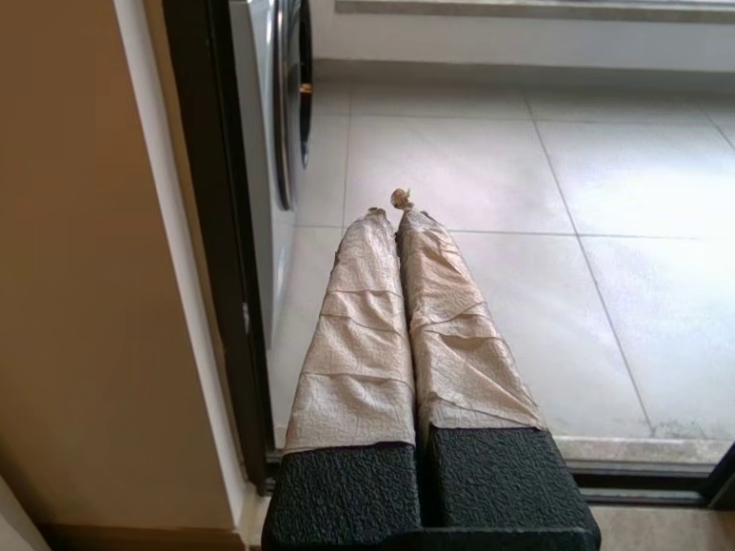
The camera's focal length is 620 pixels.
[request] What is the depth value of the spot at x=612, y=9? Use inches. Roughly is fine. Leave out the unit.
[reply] 75
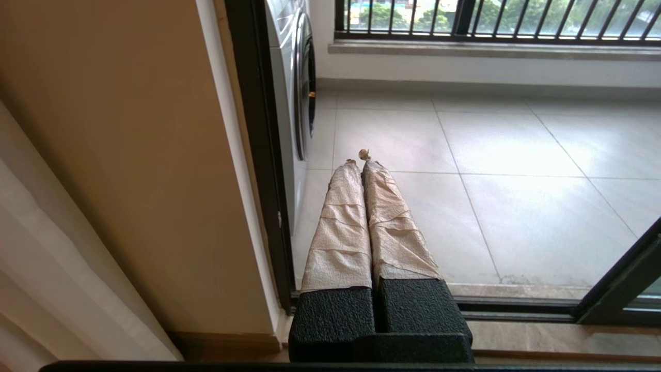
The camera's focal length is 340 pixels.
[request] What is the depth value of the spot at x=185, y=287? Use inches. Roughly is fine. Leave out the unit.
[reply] 29
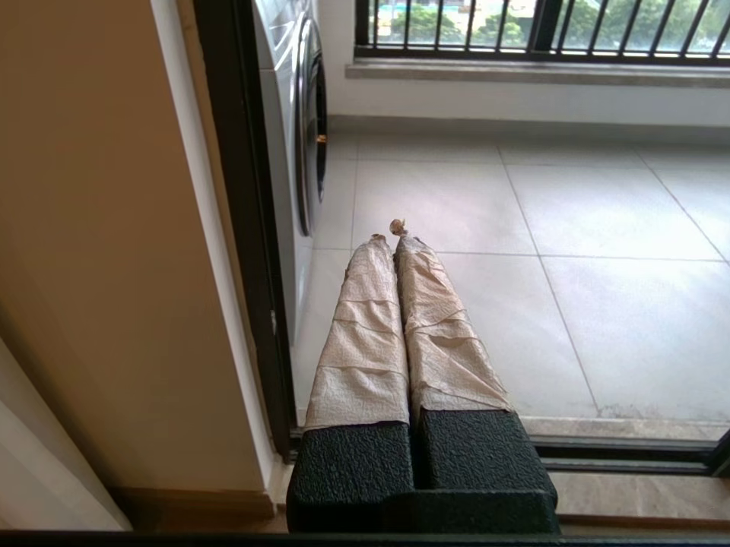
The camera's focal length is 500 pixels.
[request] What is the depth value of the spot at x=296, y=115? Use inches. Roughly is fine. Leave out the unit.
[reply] 37
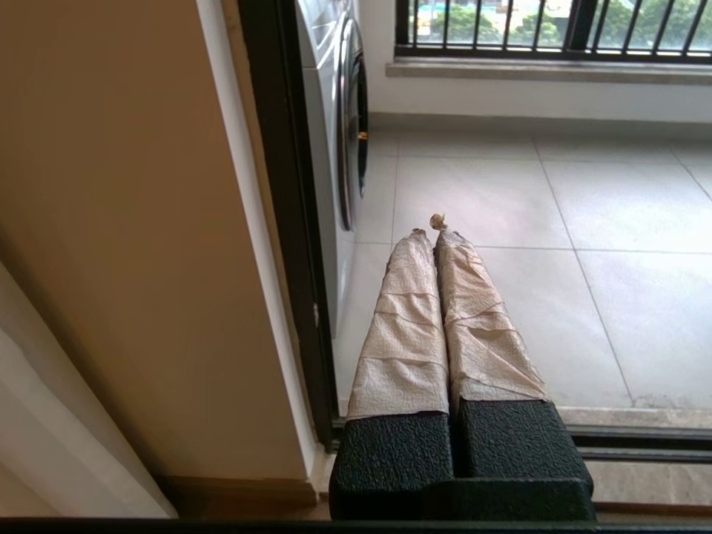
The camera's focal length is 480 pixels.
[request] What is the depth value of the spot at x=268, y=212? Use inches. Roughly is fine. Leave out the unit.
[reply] 23
